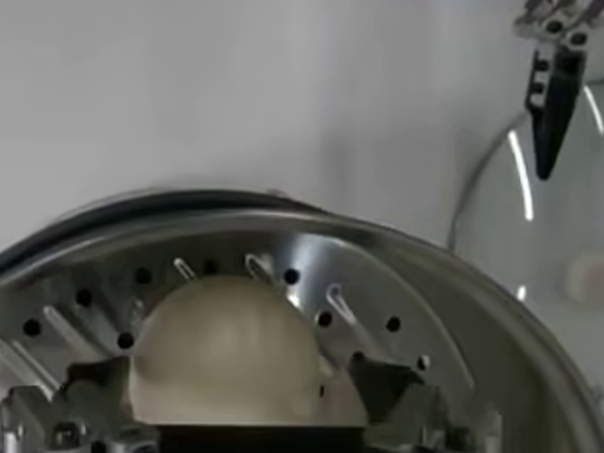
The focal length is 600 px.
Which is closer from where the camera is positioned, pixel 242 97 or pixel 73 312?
pixel 73 312

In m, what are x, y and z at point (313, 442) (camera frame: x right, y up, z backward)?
(0.003, -0.056, -0.157)

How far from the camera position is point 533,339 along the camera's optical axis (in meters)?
0.208

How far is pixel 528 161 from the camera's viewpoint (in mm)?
472

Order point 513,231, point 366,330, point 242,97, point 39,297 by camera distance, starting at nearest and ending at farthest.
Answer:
point 39,297, point 366,330, point 242,97, point 513,231

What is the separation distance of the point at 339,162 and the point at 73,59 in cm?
18.6

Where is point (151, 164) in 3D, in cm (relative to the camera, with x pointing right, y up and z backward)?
(-9.6, 4.0, -37.2)

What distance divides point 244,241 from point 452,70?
0.866 feet

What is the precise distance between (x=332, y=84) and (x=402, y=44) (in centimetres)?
6.0

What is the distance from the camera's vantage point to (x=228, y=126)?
387 mm

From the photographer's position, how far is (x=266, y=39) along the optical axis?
0.392 m

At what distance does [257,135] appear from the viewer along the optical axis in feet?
1.296

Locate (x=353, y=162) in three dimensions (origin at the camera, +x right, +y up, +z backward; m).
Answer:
(0.034, 0.044, -0.419)

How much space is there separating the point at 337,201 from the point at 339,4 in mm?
132

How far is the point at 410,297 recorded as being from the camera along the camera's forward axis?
0.853 ft

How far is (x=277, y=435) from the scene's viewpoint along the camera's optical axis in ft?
0.515

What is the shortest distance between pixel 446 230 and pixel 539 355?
0.806 feet

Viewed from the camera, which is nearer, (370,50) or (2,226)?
(2,226)

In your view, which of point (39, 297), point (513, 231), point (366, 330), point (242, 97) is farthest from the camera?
point (513, 231)

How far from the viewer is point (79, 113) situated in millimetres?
353

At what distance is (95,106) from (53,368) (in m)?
0.187

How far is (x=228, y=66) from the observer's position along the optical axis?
38.5cm

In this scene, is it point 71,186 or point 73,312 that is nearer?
point 73,312
